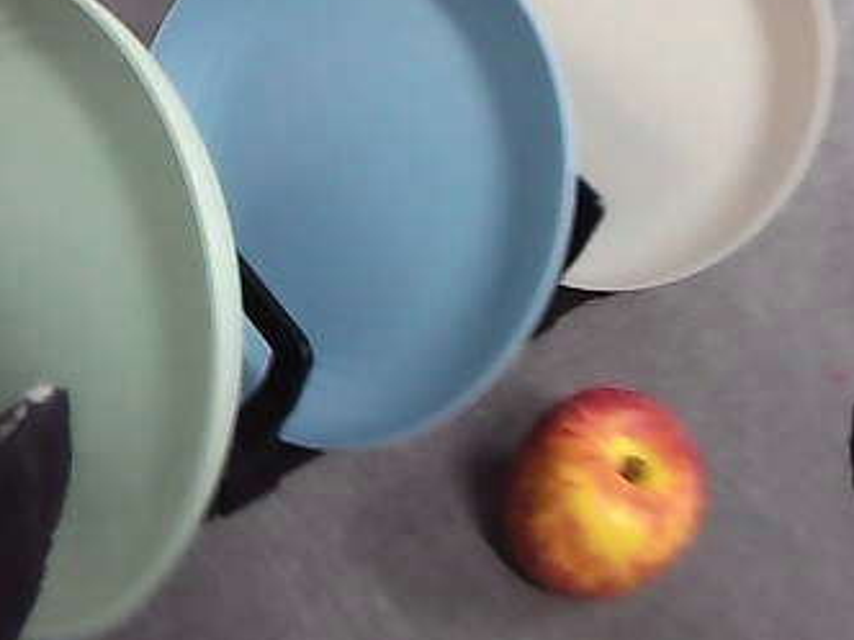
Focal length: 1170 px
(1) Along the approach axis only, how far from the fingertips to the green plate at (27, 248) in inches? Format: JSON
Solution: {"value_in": 9.1}
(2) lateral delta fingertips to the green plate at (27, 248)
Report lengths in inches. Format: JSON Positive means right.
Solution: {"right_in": -5.6}
